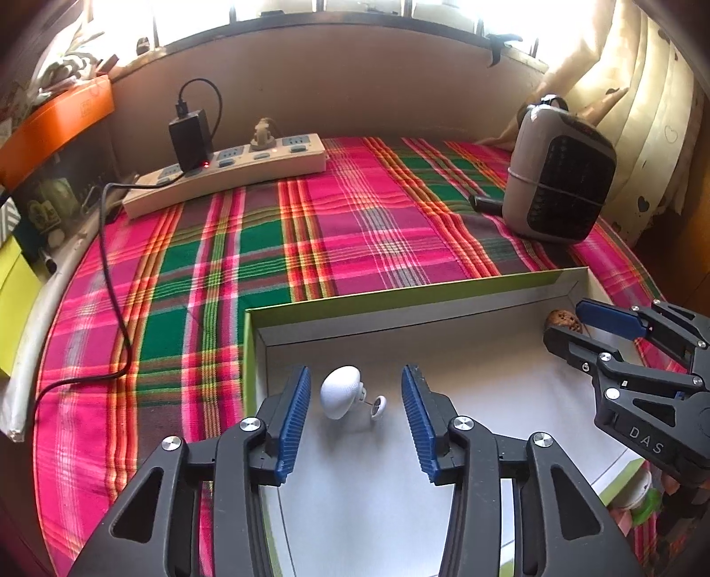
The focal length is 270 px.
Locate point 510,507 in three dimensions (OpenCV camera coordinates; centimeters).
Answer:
(8.1, 10.8, 9.6)

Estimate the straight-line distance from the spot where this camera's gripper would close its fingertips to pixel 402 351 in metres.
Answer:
0.035

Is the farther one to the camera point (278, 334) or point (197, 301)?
point (197, 301)

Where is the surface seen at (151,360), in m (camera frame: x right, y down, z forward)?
(-0.133, 0.038, 0.139)

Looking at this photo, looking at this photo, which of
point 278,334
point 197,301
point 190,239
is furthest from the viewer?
point 190,239

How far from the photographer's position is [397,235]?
0.217 metres

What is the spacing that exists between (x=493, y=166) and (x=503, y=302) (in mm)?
293

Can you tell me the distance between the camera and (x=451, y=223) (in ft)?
0.759

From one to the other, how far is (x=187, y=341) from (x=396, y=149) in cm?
34.8

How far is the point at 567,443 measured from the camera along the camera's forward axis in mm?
113

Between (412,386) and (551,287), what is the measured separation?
14.7cm

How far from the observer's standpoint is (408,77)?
33.3 cm

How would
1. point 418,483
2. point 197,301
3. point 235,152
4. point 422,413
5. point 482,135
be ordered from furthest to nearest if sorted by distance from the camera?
point 482,135, point 235,152, point 197,301, point 418,483, point 422,413

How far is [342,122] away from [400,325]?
0.391m

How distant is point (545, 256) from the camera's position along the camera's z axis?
0.217m

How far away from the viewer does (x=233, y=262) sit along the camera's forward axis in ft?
0.632

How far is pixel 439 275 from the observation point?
190mm

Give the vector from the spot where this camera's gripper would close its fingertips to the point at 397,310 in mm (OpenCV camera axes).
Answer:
(23, -30, 14)

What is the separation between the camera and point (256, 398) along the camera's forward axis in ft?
0.368

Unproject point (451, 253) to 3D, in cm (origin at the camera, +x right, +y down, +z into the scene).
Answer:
(7.7, -3.9, 20.7)

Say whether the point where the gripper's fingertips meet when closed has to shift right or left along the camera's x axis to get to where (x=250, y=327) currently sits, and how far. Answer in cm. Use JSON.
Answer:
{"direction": "left", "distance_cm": 4.9}

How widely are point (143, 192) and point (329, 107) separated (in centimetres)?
30.7

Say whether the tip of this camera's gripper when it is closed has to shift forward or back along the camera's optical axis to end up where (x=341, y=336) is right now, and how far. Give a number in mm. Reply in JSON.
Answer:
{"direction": "forward", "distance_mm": 22}

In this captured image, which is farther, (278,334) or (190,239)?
(190,239)

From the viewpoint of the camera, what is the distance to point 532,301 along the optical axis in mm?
175

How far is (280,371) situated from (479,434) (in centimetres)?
10.5

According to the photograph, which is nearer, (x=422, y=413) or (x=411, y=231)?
(x=422, y=413)
